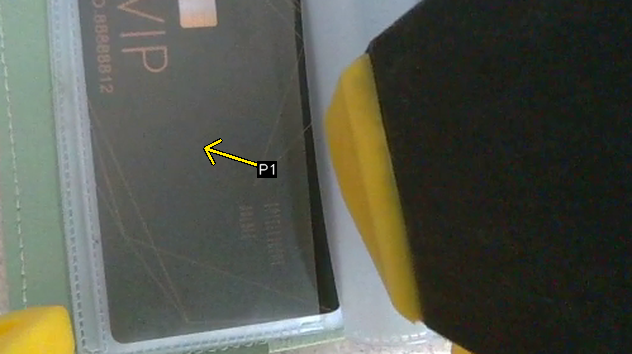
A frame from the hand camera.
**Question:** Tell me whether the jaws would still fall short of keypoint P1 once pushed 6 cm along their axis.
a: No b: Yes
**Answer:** a

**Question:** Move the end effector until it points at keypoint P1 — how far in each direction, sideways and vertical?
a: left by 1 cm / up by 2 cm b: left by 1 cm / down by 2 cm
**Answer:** a

